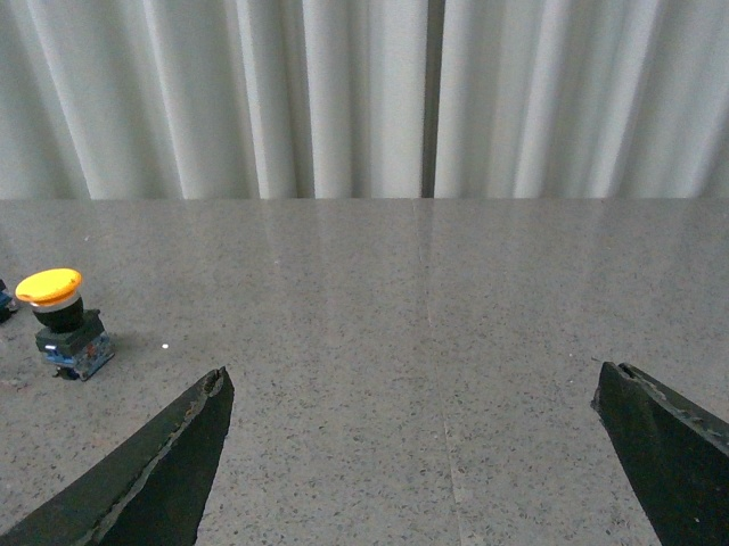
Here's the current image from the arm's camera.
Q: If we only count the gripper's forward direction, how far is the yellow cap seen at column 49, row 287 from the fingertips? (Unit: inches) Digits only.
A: 7.2
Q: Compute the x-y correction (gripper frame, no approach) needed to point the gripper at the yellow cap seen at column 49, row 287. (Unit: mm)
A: left: 222 and down: 88
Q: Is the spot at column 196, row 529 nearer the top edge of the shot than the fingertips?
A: no
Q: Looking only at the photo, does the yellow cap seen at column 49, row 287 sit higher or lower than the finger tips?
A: higher
